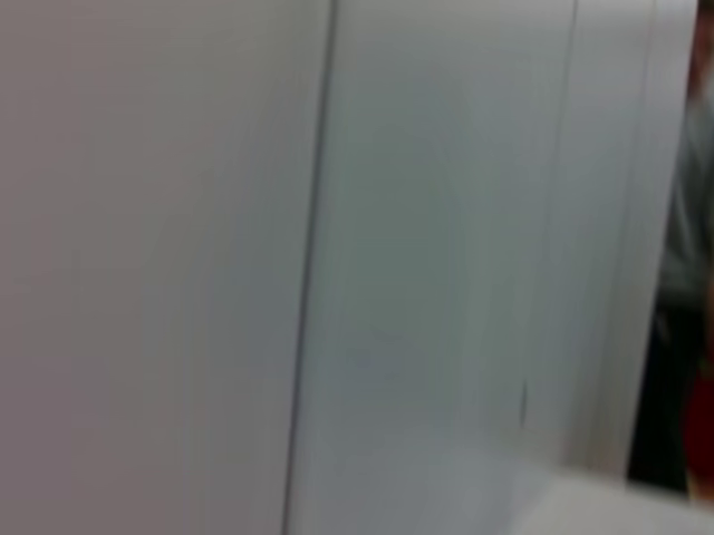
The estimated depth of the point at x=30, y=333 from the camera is 8.7 inches.
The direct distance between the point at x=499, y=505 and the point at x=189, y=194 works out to 19.0 inches.
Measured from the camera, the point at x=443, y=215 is 18.3 inches away.
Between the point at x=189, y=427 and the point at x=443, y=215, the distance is 9.6 inches.
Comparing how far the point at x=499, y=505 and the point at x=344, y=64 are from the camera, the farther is the point at x=499, y=505.
